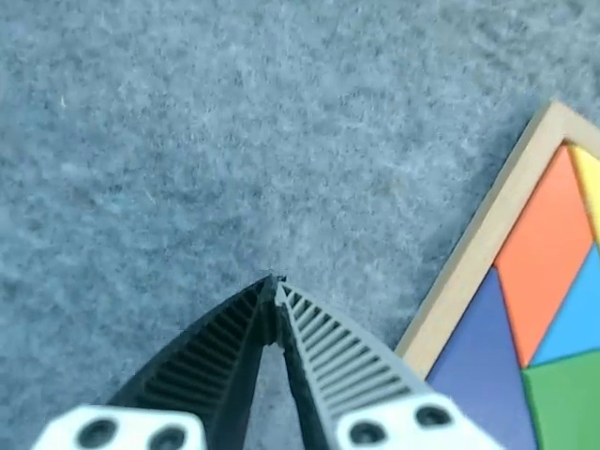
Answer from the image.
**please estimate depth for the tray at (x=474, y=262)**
Around 13.4 cm.

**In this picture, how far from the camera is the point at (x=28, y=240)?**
Around 12.6 cm.

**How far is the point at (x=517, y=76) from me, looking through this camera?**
Around 15.3 cm.

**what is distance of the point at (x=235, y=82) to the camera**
Around 14.0 cm.

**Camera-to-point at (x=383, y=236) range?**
Around 14.0 cm.

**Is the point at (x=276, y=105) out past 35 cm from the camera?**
No.

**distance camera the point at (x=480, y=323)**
Around 13.2 cm.

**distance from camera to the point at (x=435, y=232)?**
Around 14.2 cm.

